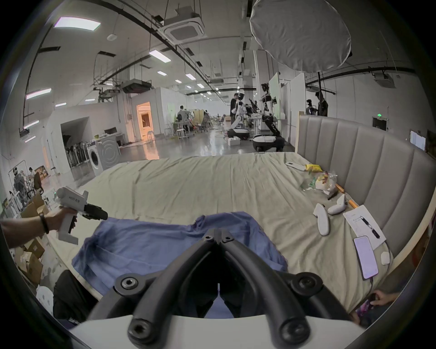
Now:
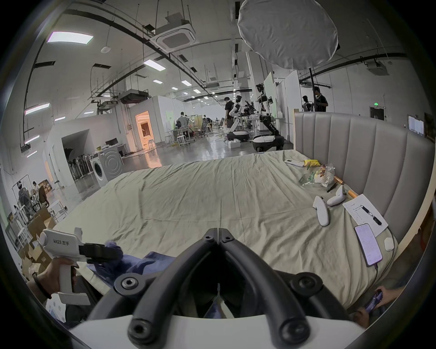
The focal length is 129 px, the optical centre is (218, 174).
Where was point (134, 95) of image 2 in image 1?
[136, 85]
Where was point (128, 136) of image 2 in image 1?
[128, 126]
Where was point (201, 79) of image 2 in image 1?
[205, 74]
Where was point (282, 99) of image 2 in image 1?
[286, 101]
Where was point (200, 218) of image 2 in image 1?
[195, 218]
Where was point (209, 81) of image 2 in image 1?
[214, 77]
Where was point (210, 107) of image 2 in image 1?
[213, 102]
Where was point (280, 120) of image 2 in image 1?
[282, 121]
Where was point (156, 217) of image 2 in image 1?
[148, 214]
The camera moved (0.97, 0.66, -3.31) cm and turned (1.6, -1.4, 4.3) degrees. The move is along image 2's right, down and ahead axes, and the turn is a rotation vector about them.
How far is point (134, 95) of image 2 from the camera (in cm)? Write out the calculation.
In image 1: (136, 85)
Lens distortion: too large to triangulate
Depth by eye: about 508.5 cm
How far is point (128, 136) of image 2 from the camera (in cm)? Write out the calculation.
In image 1: (128, 126)
Lens distortion: too large to triangulate
Depth by eye: about 626.5 cm
